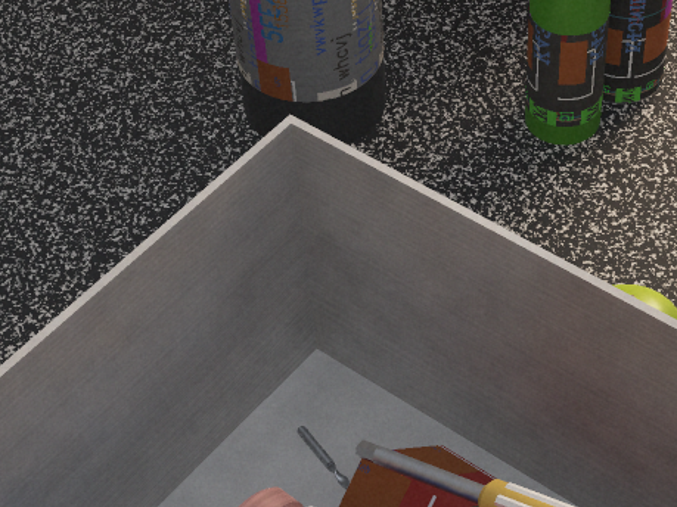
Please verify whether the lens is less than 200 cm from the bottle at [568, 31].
Yep.
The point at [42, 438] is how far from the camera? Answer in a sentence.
Along the camera's viewing axis, the point at [42, 438] is 69.5 cm out.
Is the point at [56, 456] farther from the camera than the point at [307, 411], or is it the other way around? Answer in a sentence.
Of the point at [56, 456] and the point at [307, 411], the one sitting further away is the point at [307, 411].
